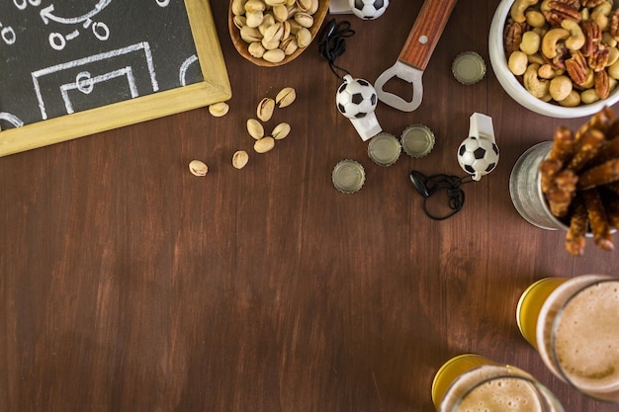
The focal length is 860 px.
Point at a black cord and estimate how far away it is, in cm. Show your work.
Position in the image: (438, 185)
Endpoints: (410, 180), (464, 199)
Apparent size = sqrt((464 - 410)**2 + (199 - 180)**2) = 57 px
Physical size ~ 5.1 cm
Depth = focal length * physical size / apparent size = 860 * 5.1 / 57 = 76.9 cm
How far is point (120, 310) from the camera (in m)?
0.808
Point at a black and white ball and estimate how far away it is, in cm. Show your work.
Position in the image: (356, 98)
Endpoints: (342, 83), (370, 112)
Apparent size = sqrt((370 - 342)**2 + (112 - 83)**2) = 40 px
Physical size ~ 3.5 cm
Depth = focal length * physical size / apparent size = 860 * 3.5 / 40 = 75.2 cm
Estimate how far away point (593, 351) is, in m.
0.731
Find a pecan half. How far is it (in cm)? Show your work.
Position in the image: (590, 37)
Endpoints: (588, 55), (592, 20)
Apparent size = sqrt((592 - 588)**2 + (55 - 20)**2) = 35 px
Physical size ~ 3.0 cm
Depth = focal length * physical size / apparent size = 860 * 3.0 / 35 = 73.7 cm
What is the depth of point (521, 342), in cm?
77.9
